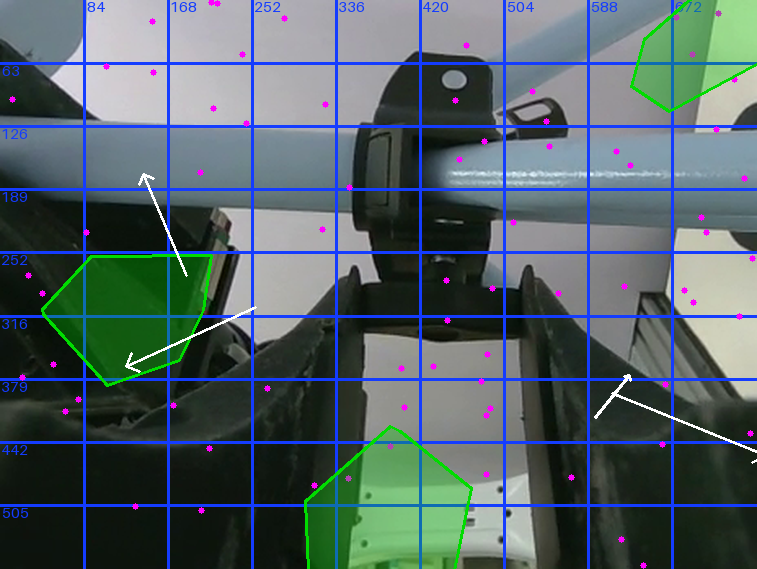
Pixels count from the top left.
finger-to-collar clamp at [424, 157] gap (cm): 4
